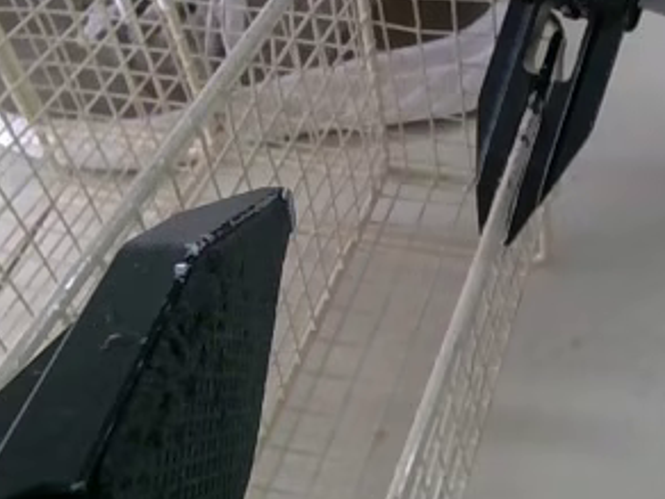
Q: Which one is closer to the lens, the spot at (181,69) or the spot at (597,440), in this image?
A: The spot at (597,440)
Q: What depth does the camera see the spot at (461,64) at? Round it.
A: 37 centimeters
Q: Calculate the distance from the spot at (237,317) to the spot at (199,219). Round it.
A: 1 centimeter
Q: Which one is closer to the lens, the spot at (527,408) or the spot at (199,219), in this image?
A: The spot at (199,219)
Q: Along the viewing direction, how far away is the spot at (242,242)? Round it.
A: 9 centimeters
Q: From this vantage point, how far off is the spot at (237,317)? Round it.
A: 8 centimeters
